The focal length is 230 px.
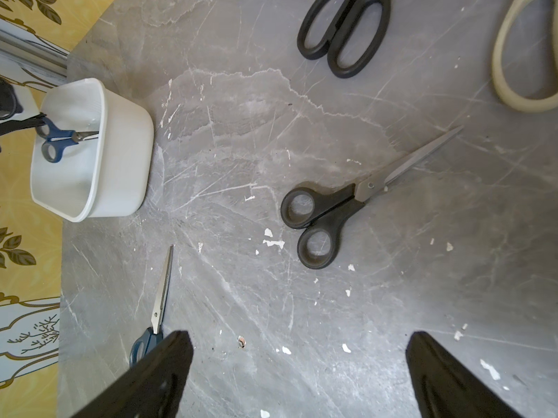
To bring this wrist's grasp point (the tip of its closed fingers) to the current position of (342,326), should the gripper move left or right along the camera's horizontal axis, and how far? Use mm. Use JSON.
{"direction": "right", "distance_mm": 43}

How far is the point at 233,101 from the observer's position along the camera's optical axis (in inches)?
10.12

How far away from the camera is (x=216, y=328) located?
246 mm

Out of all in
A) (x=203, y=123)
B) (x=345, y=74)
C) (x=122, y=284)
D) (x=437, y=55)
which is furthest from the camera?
(x=122, y=284)

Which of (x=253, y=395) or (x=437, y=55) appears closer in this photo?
(x=437, y=55)

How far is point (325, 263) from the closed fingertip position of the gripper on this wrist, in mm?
91

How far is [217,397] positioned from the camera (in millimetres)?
239

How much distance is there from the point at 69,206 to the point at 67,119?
13.2 cm

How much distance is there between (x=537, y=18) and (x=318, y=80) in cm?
13.9

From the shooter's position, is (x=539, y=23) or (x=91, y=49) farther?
(x=91, y=49)

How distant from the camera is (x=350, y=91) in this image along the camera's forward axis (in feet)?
0.615

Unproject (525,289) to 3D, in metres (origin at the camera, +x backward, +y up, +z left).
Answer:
(-0.122, -0.042, -0.137)

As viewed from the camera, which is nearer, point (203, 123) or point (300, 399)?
point (300, 399)

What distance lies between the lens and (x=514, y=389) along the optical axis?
0.122 m

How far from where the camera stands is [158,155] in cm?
33.0

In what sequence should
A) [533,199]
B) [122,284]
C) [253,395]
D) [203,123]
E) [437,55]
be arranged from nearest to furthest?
[533,199] < [437,55] < [253,395] < [203,123] < [122,284]

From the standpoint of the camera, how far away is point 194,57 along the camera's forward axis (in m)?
0.304

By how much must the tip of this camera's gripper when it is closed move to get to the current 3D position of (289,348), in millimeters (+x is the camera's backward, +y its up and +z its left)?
(-103, -59, -4)

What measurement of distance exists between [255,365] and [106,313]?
0.948 feet

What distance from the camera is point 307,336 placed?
19.1 cm

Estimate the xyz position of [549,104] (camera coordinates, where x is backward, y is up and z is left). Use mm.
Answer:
(-117, 53, -145)

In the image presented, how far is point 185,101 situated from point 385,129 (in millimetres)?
249

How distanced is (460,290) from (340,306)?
0.257ft

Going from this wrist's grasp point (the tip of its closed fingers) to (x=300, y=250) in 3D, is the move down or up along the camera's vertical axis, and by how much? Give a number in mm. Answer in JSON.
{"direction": "up", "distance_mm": 19}

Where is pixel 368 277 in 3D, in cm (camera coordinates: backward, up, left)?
(-16.8, -4.7, -6.6)

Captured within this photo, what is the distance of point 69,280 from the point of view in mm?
462

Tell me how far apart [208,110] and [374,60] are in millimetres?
184
